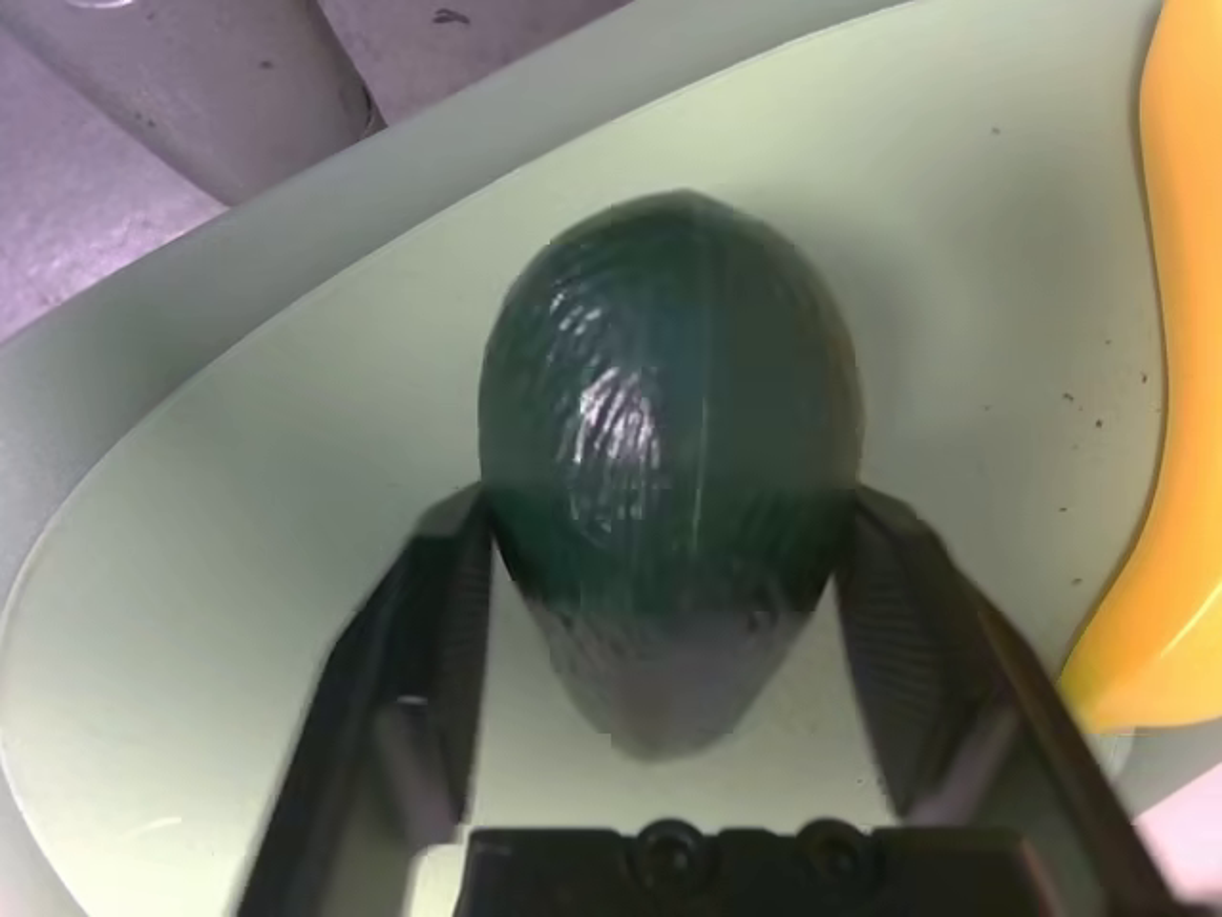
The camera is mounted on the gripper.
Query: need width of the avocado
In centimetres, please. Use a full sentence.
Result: The avocado has a width of 5.4 centimetres.
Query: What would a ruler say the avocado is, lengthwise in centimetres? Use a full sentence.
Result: The real-world length of the avocado comes to approximately 7.9 centimetres.
